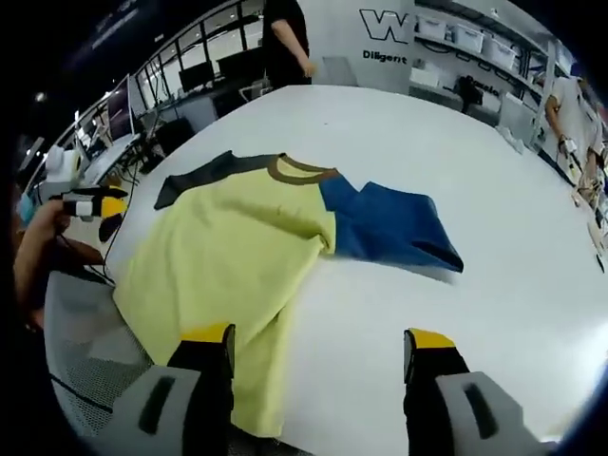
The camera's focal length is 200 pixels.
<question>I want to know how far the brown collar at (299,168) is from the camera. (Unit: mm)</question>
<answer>Roughly 351 millimeters from the viewpoint.</answer>
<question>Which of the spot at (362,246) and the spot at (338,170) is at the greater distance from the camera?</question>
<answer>It's the spot at (338,170).</answer>
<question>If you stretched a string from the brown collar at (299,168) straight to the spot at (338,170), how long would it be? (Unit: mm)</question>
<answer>Approximately 71 millimeters.</answer>
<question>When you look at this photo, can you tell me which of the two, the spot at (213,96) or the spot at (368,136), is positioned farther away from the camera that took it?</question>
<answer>The spot at (213,96) is further.</answer>
